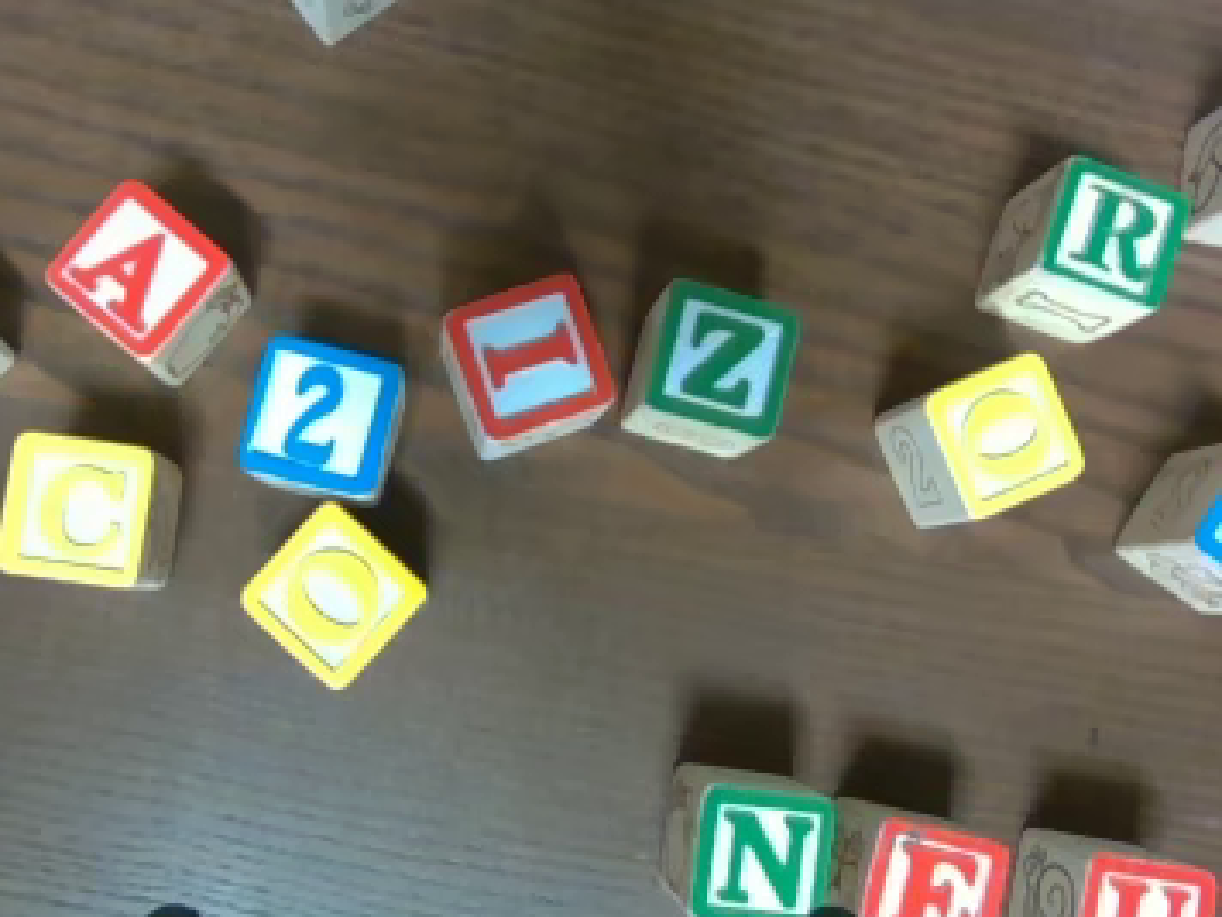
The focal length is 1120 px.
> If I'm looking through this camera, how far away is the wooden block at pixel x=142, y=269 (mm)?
about 236 mm
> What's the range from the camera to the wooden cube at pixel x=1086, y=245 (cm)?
about 24.8 cm
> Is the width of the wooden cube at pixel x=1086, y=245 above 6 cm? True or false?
false
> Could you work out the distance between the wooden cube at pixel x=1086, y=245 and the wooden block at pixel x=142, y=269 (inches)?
about 8.2 in
